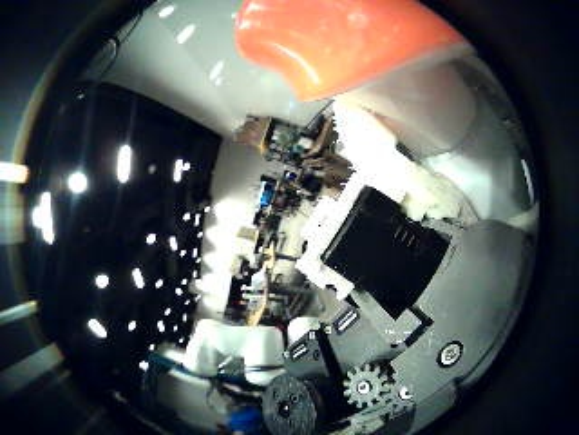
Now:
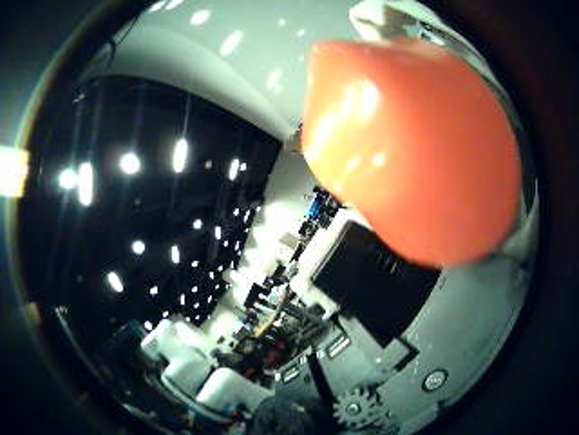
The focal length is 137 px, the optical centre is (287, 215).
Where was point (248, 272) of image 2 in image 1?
[213, 277]
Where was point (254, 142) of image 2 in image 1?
[195, 138]
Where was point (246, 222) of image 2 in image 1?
[199, 225]
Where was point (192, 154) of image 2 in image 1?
[135, 161]
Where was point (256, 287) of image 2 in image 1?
[237, 280]
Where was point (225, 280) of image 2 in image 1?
[192, 292]
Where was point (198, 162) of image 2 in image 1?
[140, 168]
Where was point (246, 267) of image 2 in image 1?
[210, 272]
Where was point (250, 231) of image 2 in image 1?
[204, 234]
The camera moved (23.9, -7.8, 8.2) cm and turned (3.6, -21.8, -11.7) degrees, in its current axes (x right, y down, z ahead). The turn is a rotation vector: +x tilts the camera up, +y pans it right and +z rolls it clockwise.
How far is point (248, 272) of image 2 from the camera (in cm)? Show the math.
In image 1: (213, 277)
Lens distortion: too large to triangulate
Depth by eye ≈ 742.4 cm
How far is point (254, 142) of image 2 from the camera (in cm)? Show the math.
In image 1: (195, 138)
Lens distortion: too large to triangulate
Depth by eye ≈ 470.3 cm
